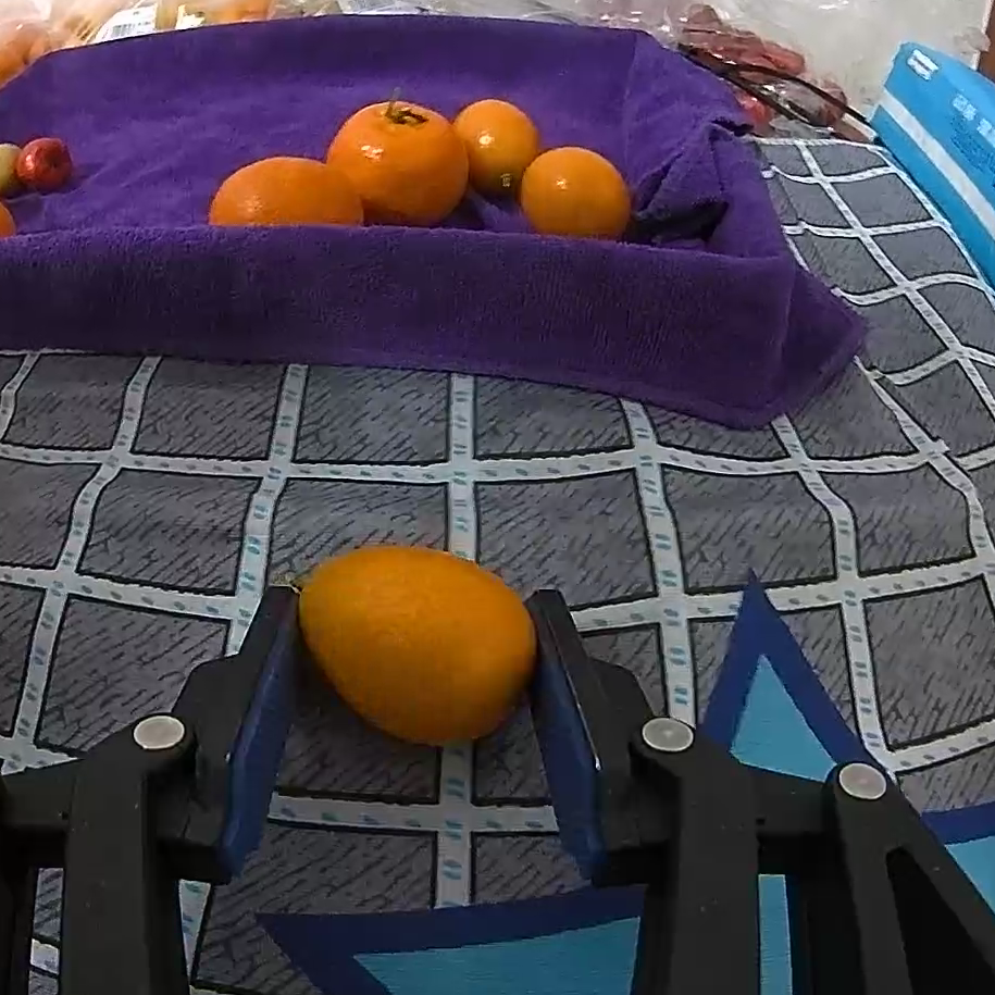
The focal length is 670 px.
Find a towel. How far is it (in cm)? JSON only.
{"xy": [294, 285], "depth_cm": 15.6}
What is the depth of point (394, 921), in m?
0.087
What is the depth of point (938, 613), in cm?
11.1
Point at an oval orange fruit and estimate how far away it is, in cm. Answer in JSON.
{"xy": [415, 639], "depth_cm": 9.7}
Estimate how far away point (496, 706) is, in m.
0.097
